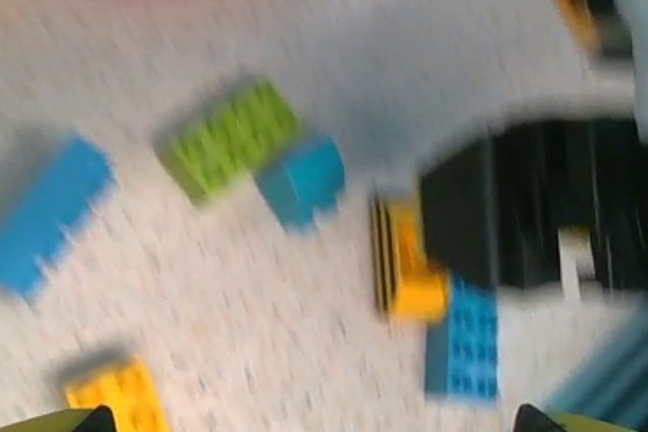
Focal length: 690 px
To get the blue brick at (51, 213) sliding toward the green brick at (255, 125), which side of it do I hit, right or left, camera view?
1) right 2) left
2)
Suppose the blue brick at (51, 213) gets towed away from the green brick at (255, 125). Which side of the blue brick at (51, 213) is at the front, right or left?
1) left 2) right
1)
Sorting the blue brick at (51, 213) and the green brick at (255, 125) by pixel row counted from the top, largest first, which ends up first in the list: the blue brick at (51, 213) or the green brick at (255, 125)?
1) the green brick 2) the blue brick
2)
